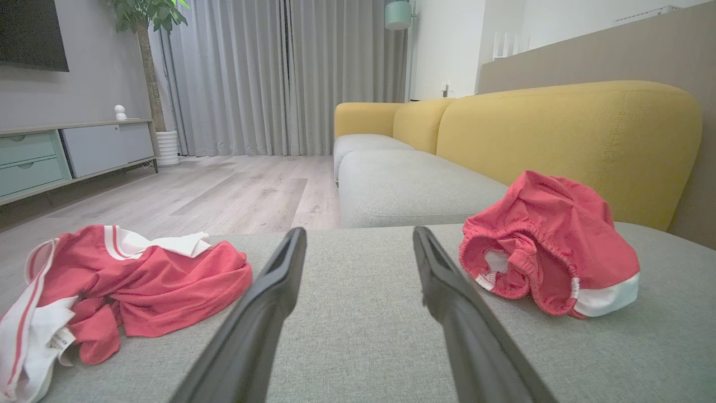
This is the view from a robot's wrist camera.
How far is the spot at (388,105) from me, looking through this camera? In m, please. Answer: 2.808 metres or so.
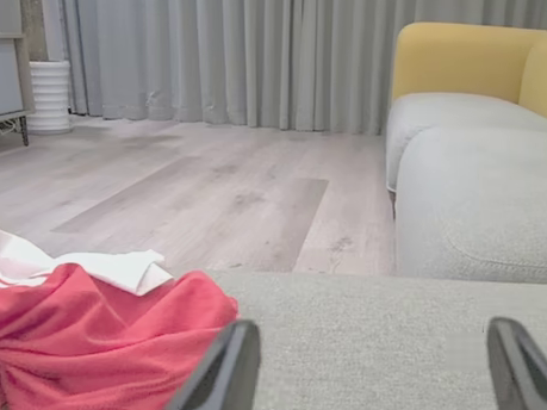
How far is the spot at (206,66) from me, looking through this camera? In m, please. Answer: 3.898 metres or so.
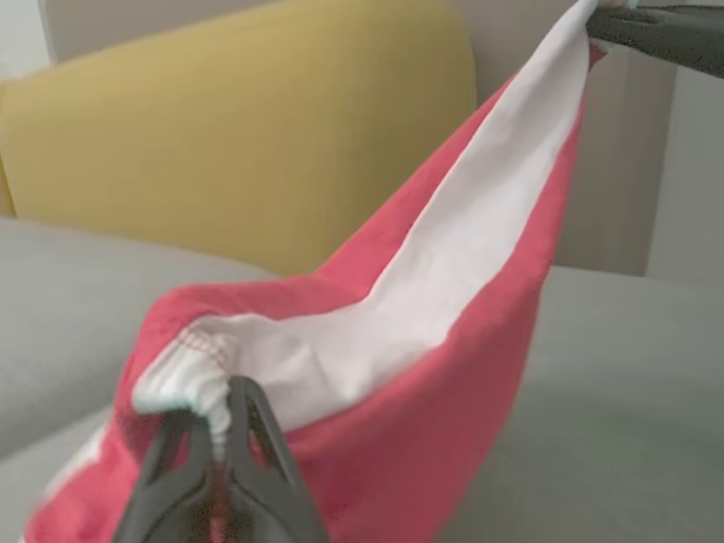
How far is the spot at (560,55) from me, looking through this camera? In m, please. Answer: 0.260 metres or so.
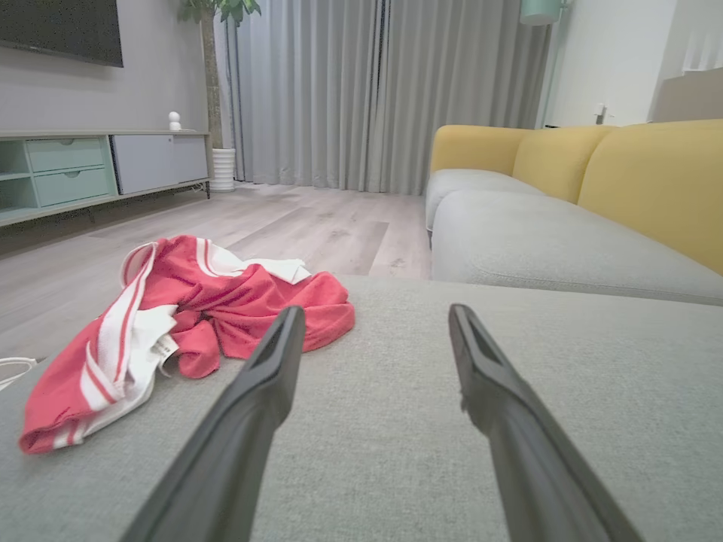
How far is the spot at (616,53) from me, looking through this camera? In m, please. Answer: 1.975 metres or so.
